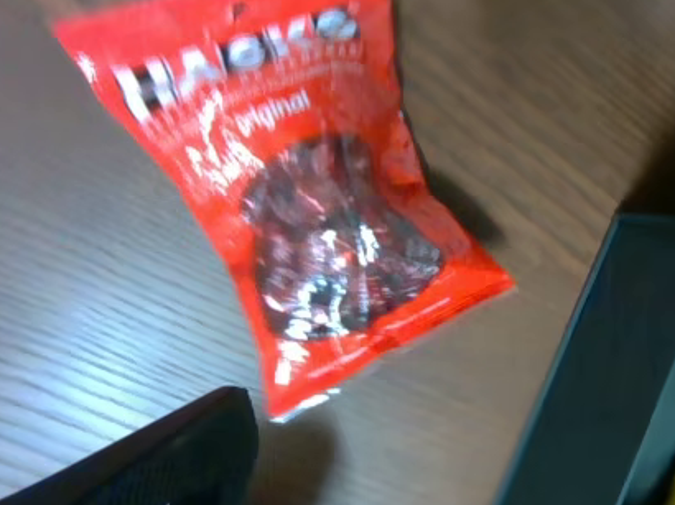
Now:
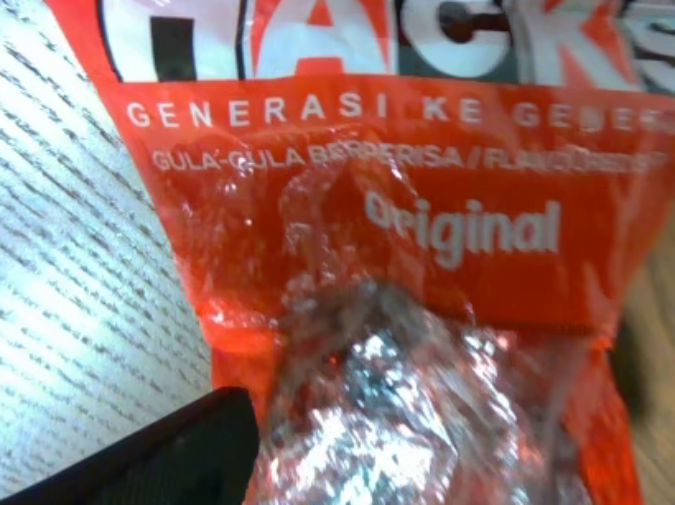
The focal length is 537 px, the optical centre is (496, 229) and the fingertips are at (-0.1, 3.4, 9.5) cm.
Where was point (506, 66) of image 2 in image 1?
[262, 58]
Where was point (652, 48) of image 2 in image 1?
[327, 28]
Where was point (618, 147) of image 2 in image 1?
[320, 63]
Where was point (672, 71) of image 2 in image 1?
[338, 31]
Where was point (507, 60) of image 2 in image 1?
[262, 56]
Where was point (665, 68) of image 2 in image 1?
[334, 31]
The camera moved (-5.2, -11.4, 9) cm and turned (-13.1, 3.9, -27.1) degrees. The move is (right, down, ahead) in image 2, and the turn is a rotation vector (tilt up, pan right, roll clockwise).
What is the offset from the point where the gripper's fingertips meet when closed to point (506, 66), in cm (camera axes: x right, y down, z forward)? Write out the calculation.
Match in image 1: (262, 58)
Lens distortion: small
With the camera's turn undone = (262, 58) rotated by (13.1, -3.9, 27.1) degrees = (337, -212)
Parallax in y = -212 - 66 = -278 px
Pixels from centre = -212 - 229 = -441 px
Depth = (focal length * move down - pixels from centre * move ahead) / parallax = (537 * (-11.4) - (-441) * 9) / (-278) = (-6121.8 - (-3969)) / (-278) = -2152.8 / (-278) = 7.7 cm
Right of the camera = (x - centre x) * depth / focal length = (506 - 496) * 7.7 / 537 = 0.1 cm
Down from the camera = (y - centre y) * depth / focal length = (66 - 229) * 7.7 / 537 = -2.3 cm
From the fingertips = (right, down, depth) - fingertips = (0.1, -2.3, 7.7) - (-0.1, 3.4, 9.5) = (0.2, -5.7, -1.8) cm
Is that point where the fingertips would close? no
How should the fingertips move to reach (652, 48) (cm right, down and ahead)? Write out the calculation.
Match in image 1: (327, 28)
Lens distortion: small
With the camera's turn undone = (327, 28) rotated by (13.1, -3.9, 27.1) degrees = (421, -207)
Parallax in y = -207 - 48 = -255 px
Pixels from centre = -207 - 229 = -436 px
Depth = (focal length * move down - pixels from centre * move ahead) / parallax = (537 * (-11.4) - (-436) * 9) / (-255) = (-6121.8 - (-3924)) / (-255) = -2197.8 / (-255) = 8.6 cm
Right of the camera = (x - centre x) * depth / focal length = (652 - 496) * 8.6 / 537 = 2.5 cm
Down from the camera = (y - centre y) * depth / focal length = (48 - 229) * 8.6 / 537 = -2.9 cm
From the fingertips = (right, down, depth) - fingertips = (2.5, -2.9, 8.6) - (-0.1, 3.4, 9.5) = (2.6, -6.3, -0.9) cm
Is that point where the fingertips would close? no
